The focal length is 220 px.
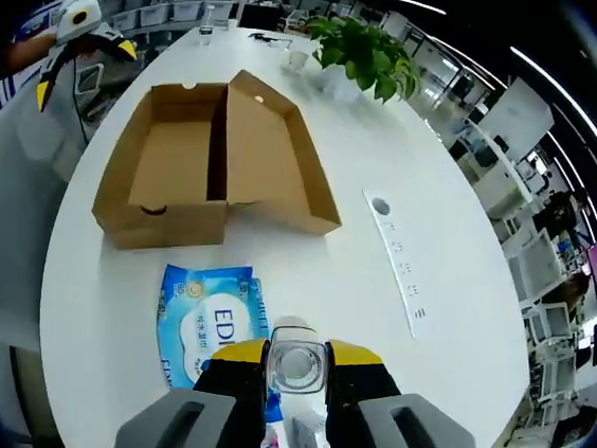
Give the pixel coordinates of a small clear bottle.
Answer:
(295, 363)

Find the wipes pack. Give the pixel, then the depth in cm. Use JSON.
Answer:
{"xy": [204, 319], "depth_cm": 19.5}

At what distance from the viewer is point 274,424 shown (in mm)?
179

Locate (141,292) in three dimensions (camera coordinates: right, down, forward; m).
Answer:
(-0.189, 0.080, 0.212)

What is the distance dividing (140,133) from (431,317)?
591mm

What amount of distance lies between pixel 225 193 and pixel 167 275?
0.10m

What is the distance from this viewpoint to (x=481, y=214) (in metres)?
0.61

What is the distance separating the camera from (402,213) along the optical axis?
432 mm

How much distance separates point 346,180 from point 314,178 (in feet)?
0.33

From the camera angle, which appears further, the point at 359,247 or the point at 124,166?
the point at 359,247

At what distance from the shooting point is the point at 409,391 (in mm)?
239

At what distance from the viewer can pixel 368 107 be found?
69.9cm

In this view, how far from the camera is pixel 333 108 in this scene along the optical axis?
0.59 meters

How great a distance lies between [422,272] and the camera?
0.37 metres

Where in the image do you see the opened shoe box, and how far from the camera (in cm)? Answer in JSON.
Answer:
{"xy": [212, 165], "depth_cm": 34.0}

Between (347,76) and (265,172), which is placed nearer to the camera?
(265,172)

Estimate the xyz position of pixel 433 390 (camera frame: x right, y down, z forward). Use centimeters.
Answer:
(22.9, 27.4, 24.6)

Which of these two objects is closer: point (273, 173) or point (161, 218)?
point (161, 218)

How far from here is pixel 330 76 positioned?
57.9cm

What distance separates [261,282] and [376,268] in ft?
0.60
